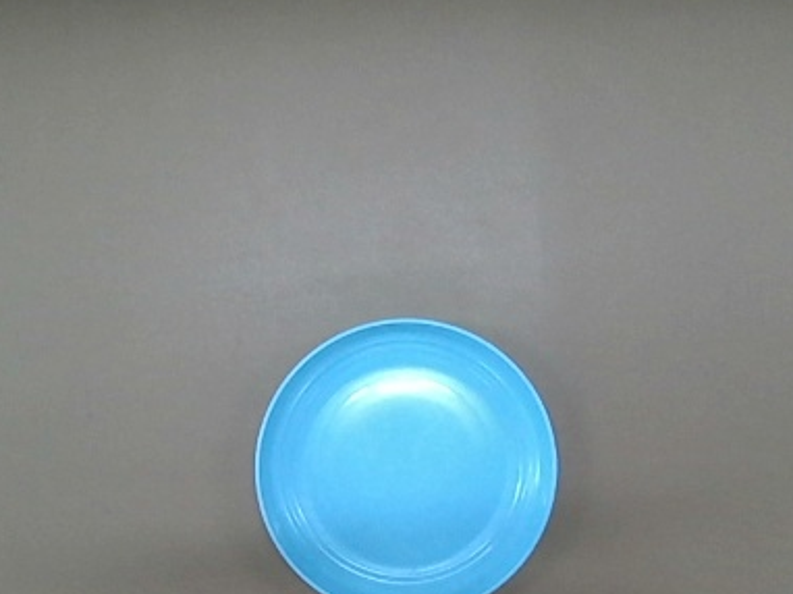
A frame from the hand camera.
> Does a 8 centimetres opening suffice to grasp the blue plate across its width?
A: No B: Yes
A: No
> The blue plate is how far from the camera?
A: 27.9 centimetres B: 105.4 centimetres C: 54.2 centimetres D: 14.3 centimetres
C: 54.2 centimetres
